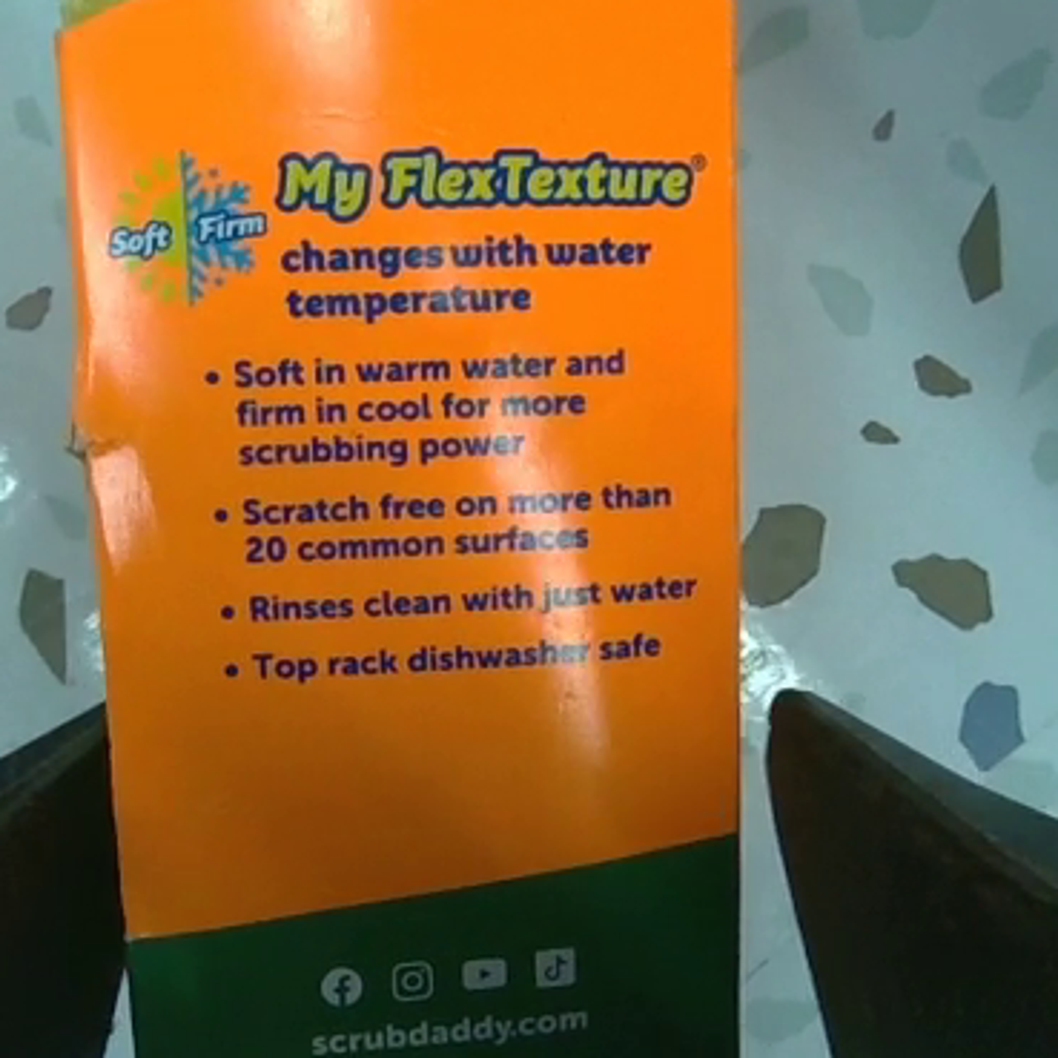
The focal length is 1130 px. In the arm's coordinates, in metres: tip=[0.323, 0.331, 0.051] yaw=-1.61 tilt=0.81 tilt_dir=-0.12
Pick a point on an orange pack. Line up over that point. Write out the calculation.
Orange pack: at (402, 156)
Going straight down, the gripper lands at: (462, 718)
Gap right in the picture ≈ -0.009 m
Gap up in the picture ≈ 0.061 m
Picture right, in the arm's axes = (cos(yaw), sin(yaw)) = (cos(-1.61), sin(-1.61)) = (-0.039, -0.999)
Picture up, in the arm's axes = (-sin(yaw), cos(yaw)) = (0.999, -0.039)
Move = gap right × picture right + gap up × picture up = -0.009 × (-0.039, -0.999) + 0.061 × (0.999, -0.039) = (0.061, 0.007) m
Goal = tip + move = (0.323, 0.331) + (0.061, 0.007) = (0.384, 0.338) m
Distance to move = √(0.061² + 0.007²) = 0.061 m
Lined up before the move (within 0.02 m)? 0.061 ≥ 0.02, so no
